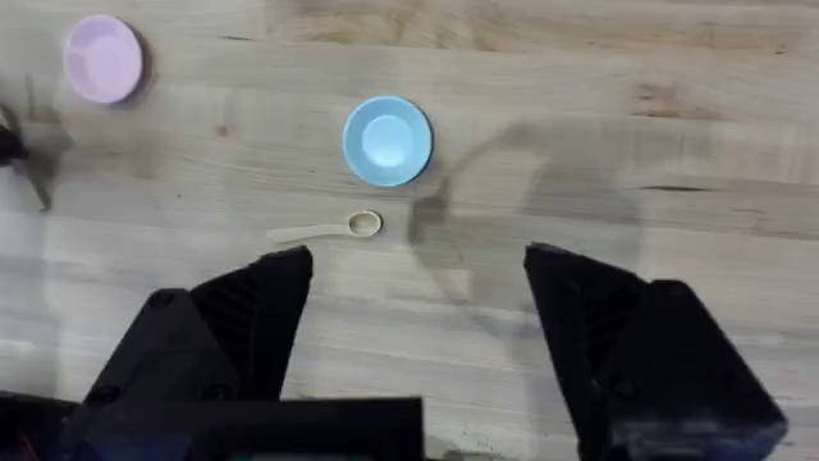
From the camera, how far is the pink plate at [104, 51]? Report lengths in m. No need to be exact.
I'd say 0.44 metres.
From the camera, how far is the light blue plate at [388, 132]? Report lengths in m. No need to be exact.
I'd say 0.42 metres.
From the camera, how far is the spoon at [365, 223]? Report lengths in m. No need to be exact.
I'd say 0.43 metres.
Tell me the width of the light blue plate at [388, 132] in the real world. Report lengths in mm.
79 millimetres, roughly.
